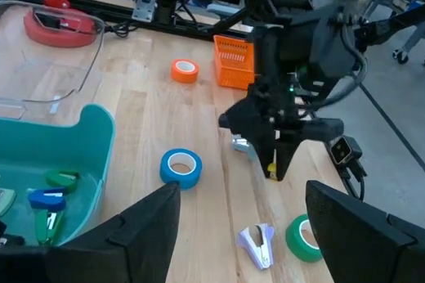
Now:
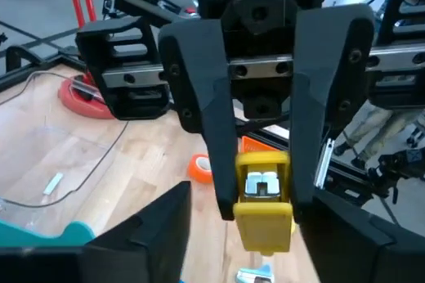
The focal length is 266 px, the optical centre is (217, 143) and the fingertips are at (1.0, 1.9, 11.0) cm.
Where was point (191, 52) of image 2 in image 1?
out of view
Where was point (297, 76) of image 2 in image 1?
out of view
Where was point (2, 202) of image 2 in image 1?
[22, 102]
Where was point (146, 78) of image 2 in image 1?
out of view
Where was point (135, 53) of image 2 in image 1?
out of view
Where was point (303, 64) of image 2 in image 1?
out of view
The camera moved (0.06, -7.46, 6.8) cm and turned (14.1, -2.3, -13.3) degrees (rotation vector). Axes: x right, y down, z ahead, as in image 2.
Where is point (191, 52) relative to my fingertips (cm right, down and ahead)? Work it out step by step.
Match in image 1: out of view, so can't triangulate
Estimated depth: about 10.6 cm
Right of the camera = (x - centre x) * depth / focal length = (191 - 217) * 10.6 / 266 = -1.0 cm
Down from the camera = (y - centre y) * depth / focal length = (52 - 143) * 10.6 / 266 = -3.6 cm
Offset = (right, down, depth) - fingertips = (-1.0, -3.6, 10.6) - (1.0, 1.9, 11.0) = (-2.0, -5.5, -0.4) cm
If I closed now, would that point be between the fingertips? no
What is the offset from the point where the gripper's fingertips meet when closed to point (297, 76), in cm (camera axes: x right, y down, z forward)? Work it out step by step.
Match in image 1: out of view, so can't triangulate
Estimated depth: about 9.3 cm
Right of the camera = (x - centre x) * depth / focal length = (297 - 217) * 9.3 / 266 = 2.8 cm
Down from the camera = (y - centre y) * depth / focal length = (76 - 143) * 9.3 / 266 = -2.3 cm
Offset = (right, down, depth) - fingertips = (2.8, -2.3, 9.3) - (1.0, 1.9, 11.0) = (1.8, -4.2, -1.7) cm
If I closed now, would that point be between the fingertips? no
